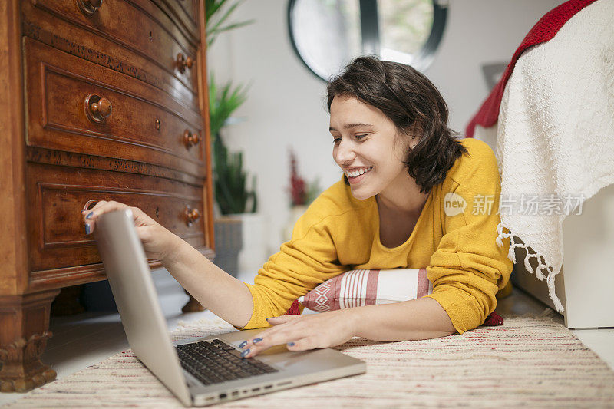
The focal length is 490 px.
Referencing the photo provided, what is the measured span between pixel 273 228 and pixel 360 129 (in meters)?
2.43

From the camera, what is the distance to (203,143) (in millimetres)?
1647

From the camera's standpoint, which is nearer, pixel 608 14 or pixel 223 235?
pixel 608 14

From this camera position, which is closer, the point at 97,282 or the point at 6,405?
the point at 6,405

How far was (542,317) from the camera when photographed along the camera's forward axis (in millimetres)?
1229

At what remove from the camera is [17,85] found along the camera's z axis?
2.69 feet

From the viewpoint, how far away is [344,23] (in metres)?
3.51

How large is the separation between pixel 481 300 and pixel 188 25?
1.18 meters

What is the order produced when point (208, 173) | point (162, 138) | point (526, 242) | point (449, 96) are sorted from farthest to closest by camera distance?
1. point (449, 96)
2. point (208, 173)
3. point (162, 138)
4. point (526, 242)

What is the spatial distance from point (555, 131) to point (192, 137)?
98 centimetres

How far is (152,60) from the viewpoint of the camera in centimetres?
125

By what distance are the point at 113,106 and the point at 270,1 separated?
268cm

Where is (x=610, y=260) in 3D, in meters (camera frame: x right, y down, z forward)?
(0.66, 0.12, 1.07)

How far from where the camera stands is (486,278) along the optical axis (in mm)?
1051

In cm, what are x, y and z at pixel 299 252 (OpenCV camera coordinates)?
(-2, 12, 124)

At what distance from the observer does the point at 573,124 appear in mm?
1015

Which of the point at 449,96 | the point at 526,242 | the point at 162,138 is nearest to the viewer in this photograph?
the point at 526,242

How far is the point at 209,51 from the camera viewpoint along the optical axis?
3.45 metres

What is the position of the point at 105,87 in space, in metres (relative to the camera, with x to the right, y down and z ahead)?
(-0.43, -0.25, 1.05)

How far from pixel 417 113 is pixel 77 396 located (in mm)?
897

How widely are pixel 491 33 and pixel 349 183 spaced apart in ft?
8.37

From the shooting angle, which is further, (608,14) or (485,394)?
(608,14)

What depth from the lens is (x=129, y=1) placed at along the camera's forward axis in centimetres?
116
